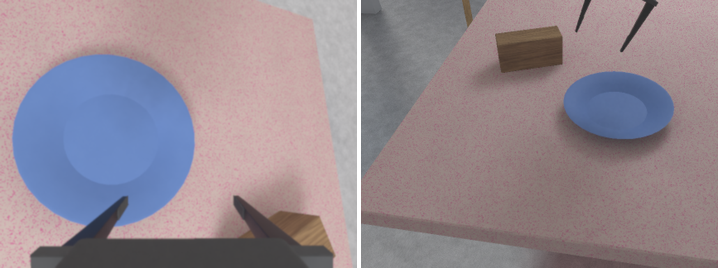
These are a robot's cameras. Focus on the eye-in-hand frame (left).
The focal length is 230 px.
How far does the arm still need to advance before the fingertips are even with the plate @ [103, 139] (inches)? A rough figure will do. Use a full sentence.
Along where the gripper points, the separation between its tips and the plate @ [103, 139] is 3 inches.

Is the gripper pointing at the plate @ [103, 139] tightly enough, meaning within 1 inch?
No

